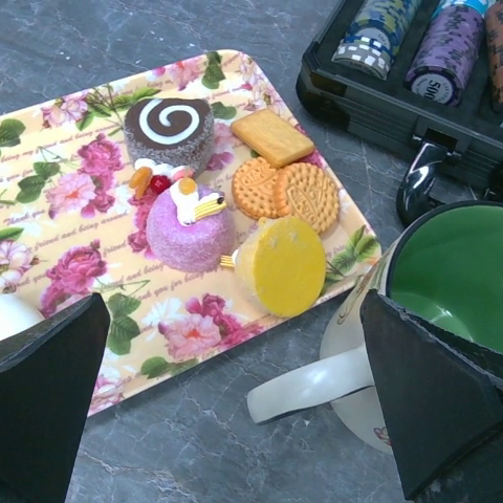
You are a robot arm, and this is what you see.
Operator: To line the yellow biscuit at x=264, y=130 up vertically with the swirl cake at x=168, y=123 in the picture, must the yellow biscuit slide to the right?
Robot: no
Operator: If the yellow biscuit and the swirl cake at x=168, y=123 were packed in a box in reverse order from how the photo shows them, which side would the swirl cake at x=168, y=123 be on, right or left?
Robot: right
